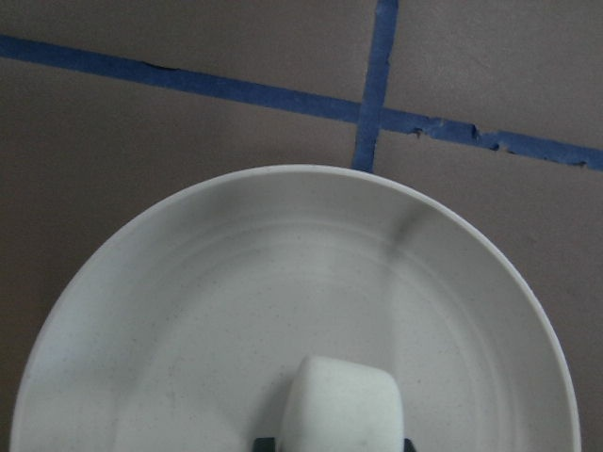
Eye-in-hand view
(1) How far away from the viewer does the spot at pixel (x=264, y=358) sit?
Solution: ~177 millimetres
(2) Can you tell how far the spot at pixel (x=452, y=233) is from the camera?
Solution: ~171 millimetres
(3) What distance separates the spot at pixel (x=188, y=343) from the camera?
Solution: ~176 millimetres
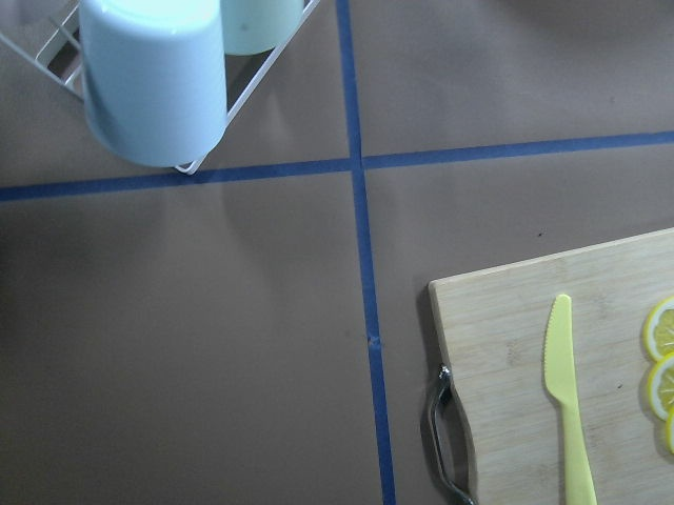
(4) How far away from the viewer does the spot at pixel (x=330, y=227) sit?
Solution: ~367 millimetres
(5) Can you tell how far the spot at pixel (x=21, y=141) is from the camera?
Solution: ~352 millimetres
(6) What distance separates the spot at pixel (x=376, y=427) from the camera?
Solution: ~368 millimetres
